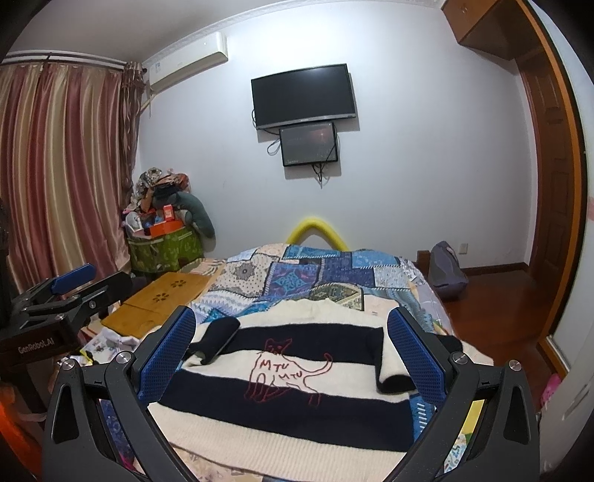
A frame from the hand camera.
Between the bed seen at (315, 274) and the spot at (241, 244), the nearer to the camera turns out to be the bed seen at (315, 274).
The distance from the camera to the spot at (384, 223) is 1.62m.
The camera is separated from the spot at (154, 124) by 1.78m.
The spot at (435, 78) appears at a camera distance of 1.14m.
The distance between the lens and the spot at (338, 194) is 1.63m.
